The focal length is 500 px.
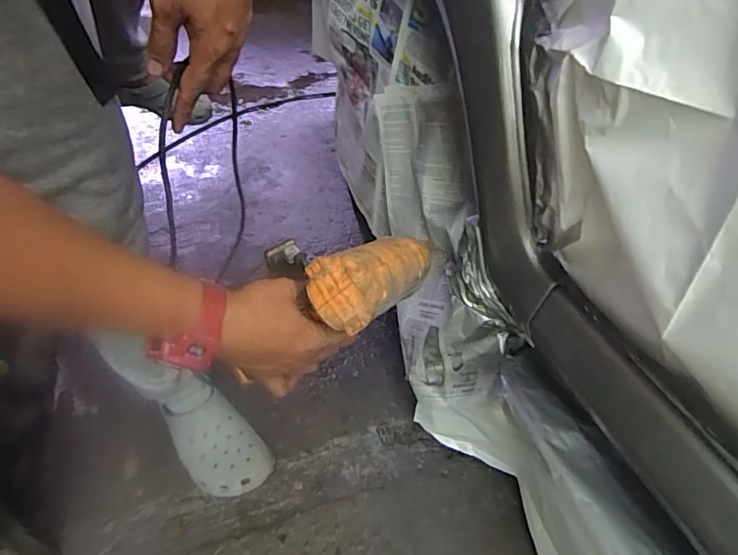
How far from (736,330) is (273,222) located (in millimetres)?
1134

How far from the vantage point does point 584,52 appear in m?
0.401

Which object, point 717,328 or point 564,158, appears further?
point 564,158

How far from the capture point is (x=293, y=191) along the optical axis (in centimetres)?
145.0

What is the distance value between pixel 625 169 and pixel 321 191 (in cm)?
111.2

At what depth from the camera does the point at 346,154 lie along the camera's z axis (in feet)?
3.788

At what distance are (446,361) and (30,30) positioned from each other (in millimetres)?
646

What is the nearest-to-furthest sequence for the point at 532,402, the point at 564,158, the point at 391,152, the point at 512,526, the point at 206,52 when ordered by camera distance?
the point at 206,52, the point at 564,158, the point at 532,402, the point at 512,526, the point at 391,152

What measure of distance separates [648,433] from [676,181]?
25.9 centimetres

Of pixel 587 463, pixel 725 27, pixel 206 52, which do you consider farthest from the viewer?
pixel 587 463

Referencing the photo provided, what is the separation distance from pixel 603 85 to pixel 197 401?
2.413ft

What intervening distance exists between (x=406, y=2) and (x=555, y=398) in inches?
24.17

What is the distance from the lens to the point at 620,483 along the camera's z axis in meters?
0.562

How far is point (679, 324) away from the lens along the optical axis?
0.359m

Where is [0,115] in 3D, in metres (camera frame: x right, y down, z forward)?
(-0.315, -0.138, 0.426)

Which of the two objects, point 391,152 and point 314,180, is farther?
point 314,180

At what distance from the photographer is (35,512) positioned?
2.524ft

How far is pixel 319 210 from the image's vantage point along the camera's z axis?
1.374 metres

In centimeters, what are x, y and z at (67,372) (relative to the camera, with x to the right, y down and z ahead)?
(-57.7, 18.1, 95.3)

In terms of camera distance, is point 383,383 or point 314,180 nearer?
point 383,383

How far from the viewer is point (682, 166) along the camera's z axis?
1.147 feet

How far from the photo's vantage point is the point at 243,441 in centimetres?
81.7

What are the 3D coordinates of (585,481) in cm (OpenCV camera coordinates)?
(24.4, 23.1, 56.3)
